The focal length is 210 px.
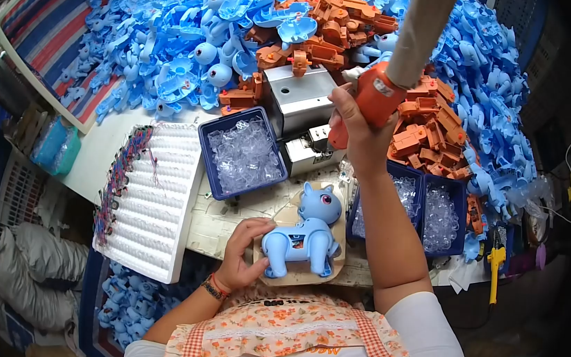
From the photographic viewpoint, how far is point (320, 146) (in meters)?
0.386

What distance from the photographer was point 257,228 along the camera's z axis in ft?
1.076

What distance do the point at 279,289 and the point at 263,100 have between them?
0.398m

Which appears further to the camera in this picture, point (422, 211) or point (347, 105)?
point (422, 211)

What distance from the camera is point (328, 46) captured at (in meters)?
0.373

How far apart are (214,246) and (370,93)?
372 mm

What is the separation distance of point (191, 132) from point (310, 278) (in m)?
0.402

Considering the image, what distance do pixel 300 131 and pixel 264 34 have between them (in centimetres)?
23.2

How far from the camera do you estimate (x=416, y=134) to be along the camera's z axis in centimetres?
41.3

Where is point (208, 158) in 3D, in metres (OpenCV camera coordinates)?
(-0.149, -0.039, 0.392)

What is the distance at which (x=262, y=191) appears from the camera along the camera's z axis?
44.0cm

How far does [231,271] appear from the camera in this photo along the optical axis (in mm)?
315

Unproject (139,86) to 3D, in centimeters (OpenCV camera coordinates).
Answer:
(-47.1, -29.9, 52.8)

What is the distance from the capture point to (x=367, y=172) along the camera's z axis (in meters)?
0.235

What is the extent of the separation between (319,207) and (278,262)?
0.112m

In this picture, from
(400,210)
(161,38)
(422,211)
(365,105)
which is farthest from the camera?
(161,38)

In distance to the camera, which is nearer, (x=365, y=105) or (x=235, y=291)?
(x=365, y=105)

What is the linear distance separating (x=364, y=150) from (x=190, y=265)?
2.673 ft

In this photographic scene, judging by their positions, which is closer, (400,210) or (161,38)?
(400,210)

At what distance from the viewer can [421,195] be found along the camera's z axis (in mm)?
362

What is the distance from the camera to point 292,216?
14.49 inches

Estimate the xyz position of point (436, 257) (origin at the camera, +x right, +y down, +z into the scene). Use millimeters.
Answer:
(331, 172, 353)

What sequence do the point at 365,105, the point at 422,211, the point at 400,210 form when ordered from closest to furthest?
the point at 365,105 → the point at 400,210 → the point at 422,211
